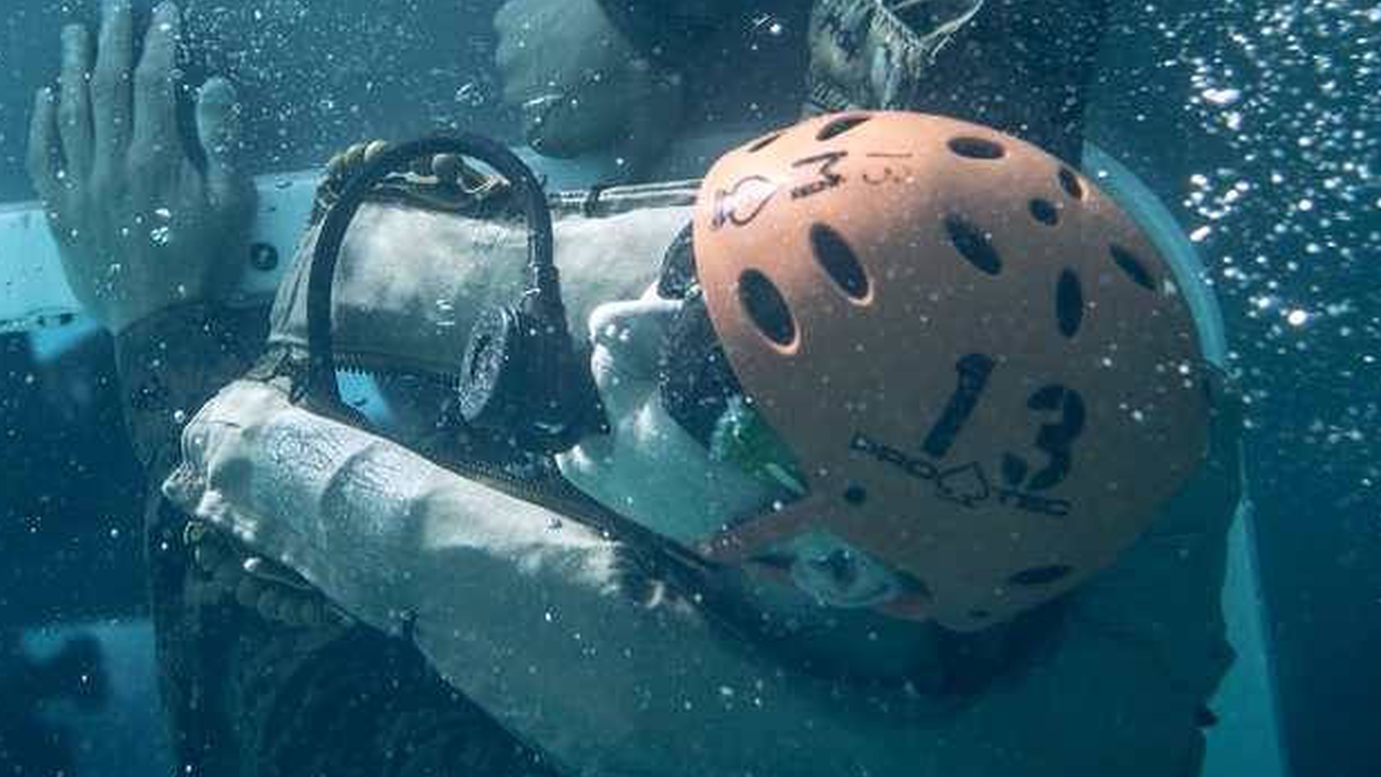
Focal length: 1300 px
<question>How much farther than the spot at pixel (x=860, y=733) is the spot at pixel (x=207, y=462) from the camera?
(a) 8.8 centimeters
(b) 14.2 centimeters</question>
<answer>b</answer>
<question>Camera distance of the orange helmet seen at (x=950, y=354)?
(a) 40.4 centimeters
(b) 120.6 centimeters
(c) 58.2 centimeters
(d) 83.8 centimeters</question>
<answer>c</answer>
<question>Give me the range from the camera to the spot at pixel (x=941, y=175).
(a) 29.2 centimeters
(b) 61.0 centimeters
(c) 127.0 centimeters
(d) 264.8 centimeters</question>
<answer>b</answer>
